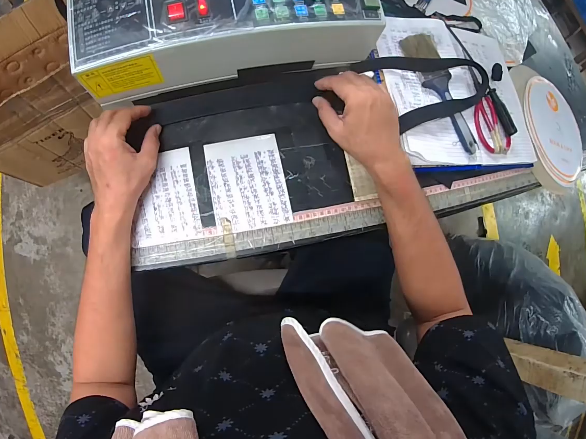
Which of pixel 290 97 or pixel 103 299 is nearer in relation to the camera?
pixel 103 299

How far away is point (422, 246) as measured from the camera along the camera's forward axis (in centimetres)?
39.6

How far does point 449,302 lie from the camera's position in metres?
0.389

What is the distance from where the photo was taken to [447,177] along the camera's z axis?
46.6 cm

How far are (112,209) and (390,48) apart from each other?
19.37 inches

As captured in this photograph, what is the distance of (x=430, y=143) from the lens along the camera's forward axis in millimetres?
453

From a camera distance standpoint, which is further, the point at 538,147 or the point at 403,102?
the point at 538,147

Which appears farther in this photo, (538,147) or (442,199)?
(538,147)

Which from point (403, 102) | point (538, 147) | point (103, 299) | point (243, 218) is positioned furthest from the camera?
point (538, 147)

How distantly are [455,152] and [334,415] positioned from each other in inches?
16.42

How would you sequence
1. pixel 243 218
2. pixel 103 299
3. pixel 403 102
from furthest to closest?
pixel 403 102, pixel 243 218, pixel 103 299

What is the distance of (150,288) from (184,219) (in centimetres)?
25.9

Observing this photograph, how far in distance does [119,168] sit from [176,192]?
8.9 centimetres

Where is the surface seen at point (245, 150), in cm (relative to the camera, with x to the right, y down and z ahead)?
(-6.3, -9.4, 42.7)

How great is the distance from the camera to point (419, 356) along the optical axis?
38.0cm

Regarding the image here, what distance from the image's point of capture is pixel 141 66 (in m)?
0.321

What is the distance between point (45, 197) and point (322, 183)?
1.176 m

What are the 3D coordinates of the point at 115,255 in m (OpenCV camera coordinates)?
(-0.212, 0.047, 0.343)

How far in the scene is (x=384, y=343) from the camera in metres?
0.324

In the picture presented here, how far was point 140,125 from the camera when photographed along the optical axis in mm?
381

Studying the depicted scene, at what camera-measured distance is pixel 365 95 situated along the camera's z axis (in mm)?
373

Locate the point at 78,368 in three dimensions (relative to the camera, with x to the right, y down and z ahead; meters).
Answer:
(-0.267, 0.204, 0.315)

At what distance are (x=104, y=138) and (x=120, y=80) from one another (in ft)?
0.259
